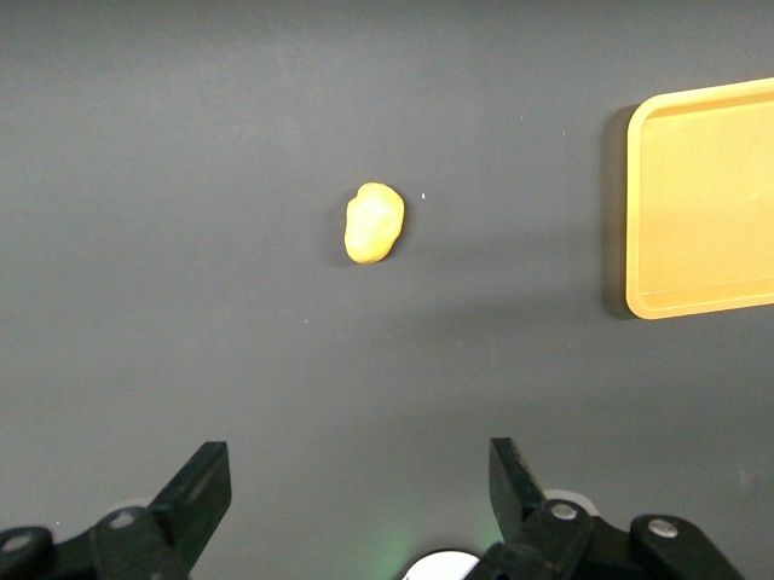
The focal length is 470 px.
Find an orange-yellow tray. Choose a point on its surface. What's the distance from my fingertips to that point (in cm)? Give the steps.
Where the fingertips would meet: pixel (361, 472), depth ≈ 16.4 cm
Orange-yellow tray: pixel (699, 210), depth ≈ 56.6 cm
Forward = object depth - fingertip depth = 56.6 - 16.4 = 40.2 cm
Right of the fingertips ≈ 38.7 cm
Down from the fingertips ≈ -16.5 cm
Total distance = sqrt(forward^2 + right^2 + down^2) = sqrt(40.2^2 + 38.7^2 + (-16.5)^2) = 58.2 cm
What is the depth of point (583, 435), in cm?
67.0
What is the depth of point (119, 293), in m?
0.60
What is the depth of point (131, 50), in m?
0.52
